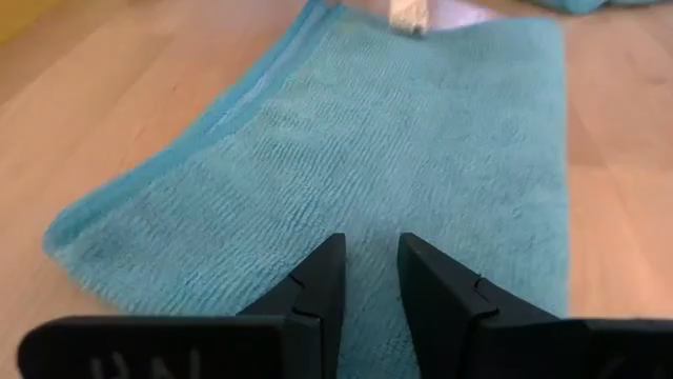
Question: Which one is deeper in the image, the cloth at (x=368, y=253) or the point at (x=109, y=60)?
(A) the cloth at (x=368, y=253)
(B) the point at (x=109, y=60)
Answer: (B)

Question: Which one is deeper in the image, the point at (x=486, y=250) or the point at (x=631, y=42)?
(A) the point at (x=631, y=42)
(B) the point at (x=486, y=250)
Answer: (A)

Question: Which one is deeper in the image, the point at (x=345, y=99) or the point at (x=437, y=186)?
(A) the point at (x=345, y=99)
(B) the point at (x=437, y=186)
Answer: (A)

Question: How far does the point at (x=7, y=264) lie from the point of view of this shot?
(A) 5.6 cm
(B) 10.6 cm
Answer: (B)

